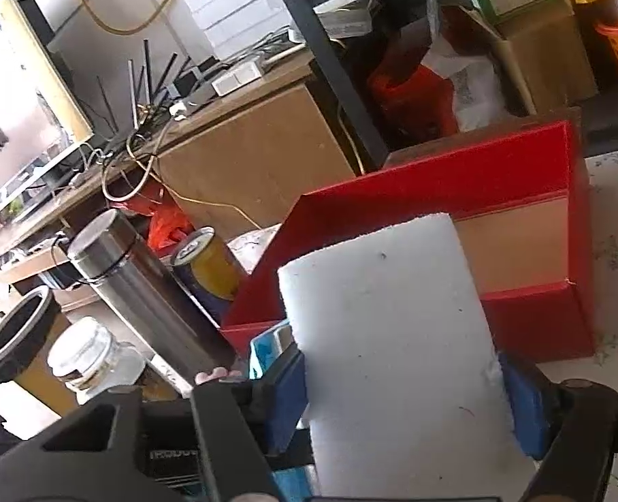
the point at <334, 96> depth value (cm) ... 80.5
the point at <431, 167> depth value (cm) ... 44.0
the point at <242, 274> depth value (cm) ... 46.9
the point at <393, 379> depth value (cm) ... 12.3
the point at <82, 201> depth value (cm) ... 115.7
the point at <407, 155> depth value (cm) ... 65.2
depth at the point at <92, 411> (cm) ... 8.2
